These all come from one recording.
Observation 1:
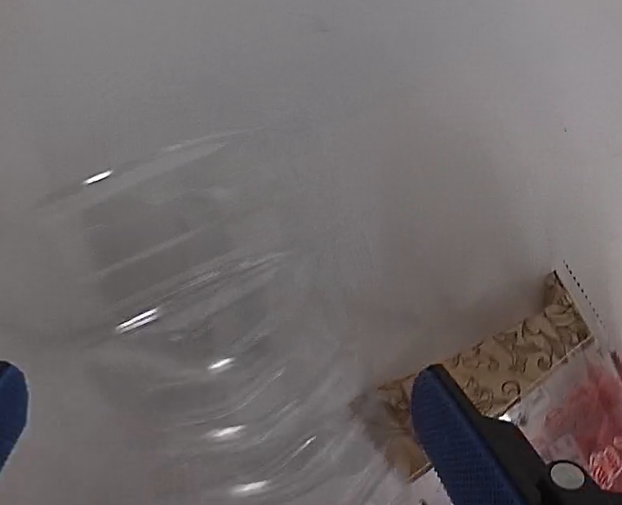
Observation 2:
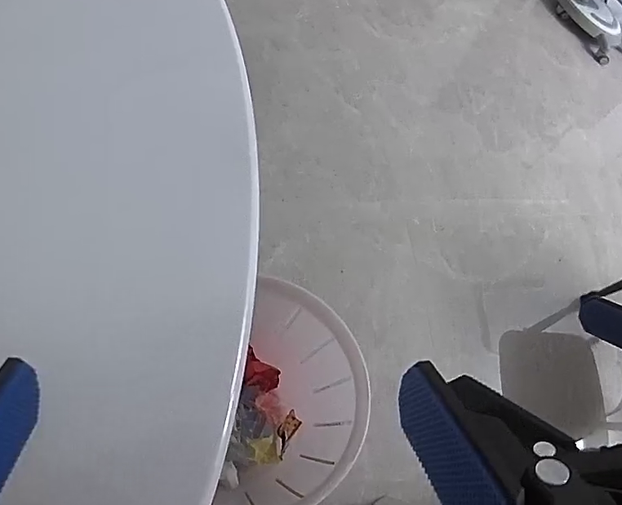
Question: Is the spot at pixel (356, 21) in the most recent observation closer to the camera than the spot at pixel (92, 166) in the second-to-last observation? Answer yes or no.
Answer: no

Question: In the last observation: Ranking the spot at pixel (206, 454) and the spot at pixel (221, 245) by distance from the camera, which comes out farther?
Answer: spot at pixel (221, 245)

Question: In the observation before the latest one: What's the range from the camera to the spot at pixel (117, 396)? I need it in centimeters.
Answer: 14.1

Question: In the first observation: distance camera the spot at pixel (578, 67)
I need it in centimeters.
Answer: 20.1

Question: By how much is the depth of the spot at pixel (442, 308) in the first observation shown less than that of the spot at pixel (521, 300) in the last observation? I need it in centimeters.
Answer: 105.1

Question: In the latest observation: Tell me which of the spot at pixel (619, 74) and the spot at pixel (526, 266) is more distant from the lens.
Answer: spot at pixel (619, 74)

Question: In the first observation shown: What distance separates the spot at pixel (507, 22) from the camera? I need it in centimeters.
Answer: 18.8

